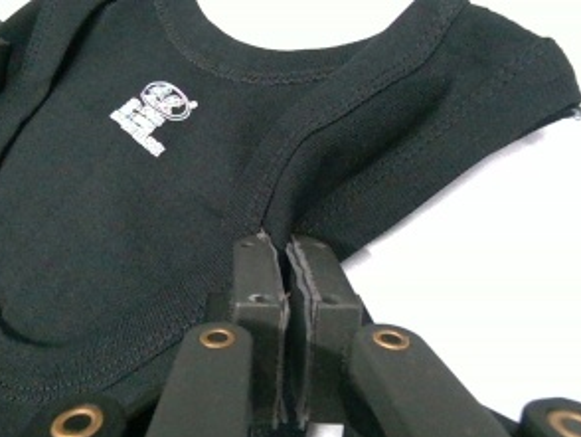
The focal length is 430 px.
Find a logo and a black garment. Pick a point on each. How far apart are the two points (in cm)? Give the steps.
Logo: at (163, 103), depth ≈ 13.2 cm
Black garment: at (24, 242), depth ≈ 12.5 cm
Difference across the image ≈ 5.8 cm
Depth difference = 13.2 - 12.5 = 0.7 cm
Distance = √(difference across the image² + depth difference²) = √(5.8² + 0.7²) = 5.8 cm
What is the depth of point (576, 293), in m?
0.093
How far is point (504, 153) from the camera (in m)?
0.092
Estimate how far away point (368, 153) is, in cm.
9.3
